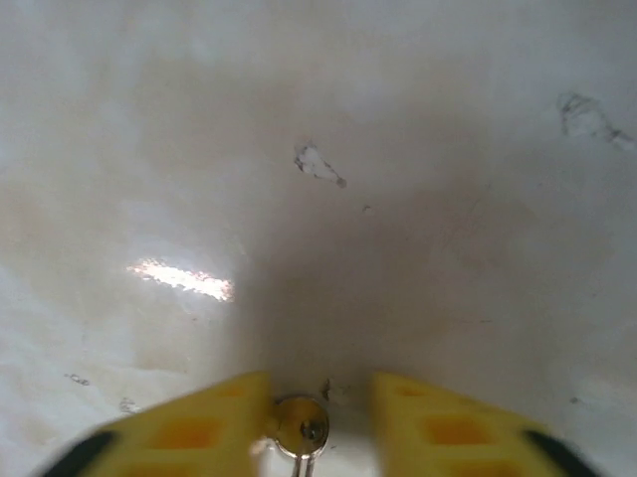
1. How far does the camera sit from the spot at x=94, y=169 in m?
0.088 meters.
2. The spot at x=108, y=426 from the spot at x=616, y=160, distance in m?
0.105 meters.
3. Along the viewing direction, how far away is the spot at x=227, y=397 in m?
0.078 meters.
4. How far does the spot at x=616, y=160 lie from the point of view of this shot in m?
0.074 meters.
